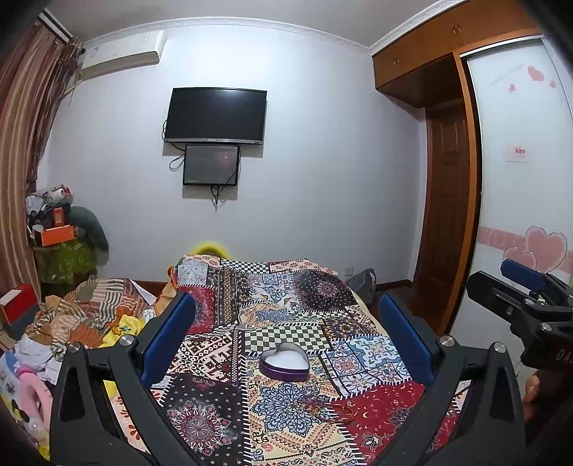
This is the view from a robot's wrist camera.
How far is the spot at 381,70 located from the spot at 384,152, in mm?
Roughly 843 mm.
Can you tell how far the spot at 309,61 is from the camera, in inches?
Roughly 58.4 in.
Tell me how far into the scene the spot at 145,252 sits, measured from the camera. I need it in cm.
Roughly 144.2 cm.
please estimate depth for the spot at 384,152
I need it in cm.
Roughly 182.1 cm.
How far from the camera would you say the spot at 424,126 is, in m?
Roughly 1.831 m.
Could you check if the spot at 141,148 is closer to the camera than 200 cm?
Yes.
